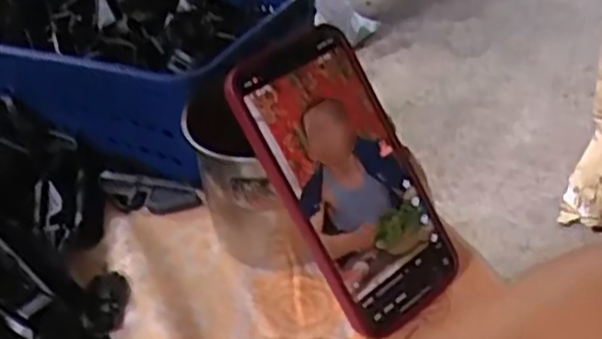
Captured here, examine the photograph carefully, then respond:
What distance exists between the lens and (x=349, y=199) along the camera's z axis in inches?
15.24

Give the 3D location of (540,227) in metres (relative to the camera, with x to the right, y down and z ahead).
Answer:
(0.490, 0.120, 1.471)

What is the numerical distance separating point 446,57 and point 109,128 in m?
1.117

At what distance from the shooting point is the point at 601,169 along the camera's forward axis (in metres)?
1.381

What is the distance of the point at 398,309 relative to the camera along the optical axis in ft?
1.302

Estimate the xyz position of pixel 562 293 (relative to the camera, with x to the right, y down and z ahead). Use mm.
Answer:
(136, 64, 373)

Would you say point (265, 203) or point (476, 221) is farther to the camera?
point (476, 221)

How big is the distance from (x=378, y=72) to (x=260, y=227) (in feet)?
3.455

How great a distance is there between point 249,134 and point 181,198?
0.128 metres

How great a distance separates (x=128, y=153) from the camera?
50.6cm

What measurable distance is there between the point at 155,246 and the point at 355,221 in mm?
145

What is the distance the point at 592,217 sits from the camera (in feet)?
4.733

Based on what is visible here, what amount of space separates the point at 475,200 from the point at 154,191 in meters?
1.053

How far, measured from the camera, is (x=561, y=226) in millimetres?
1463

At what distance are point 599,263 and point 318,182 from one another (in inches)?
6.04

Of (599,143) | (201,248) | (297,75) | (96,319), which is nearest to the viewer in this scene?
(297,75)

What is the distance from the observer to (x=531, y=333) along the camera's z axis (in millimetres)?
358

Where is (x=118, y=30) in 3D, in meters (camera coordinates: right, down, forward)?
(-0.115, -0.087, 0.471)

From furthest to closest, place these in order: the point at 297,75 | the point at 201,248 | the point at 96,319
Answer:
the point at 201,248, the point at 96,319, the point at 297,75

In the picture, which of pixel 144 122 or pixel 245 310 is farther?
pixel 144 122

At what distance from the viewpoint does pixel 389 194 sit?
0.399m

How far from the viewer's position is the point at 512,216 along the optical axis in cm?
145.0

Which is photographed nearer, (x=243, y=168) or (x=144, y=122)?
(x=243, y=168)
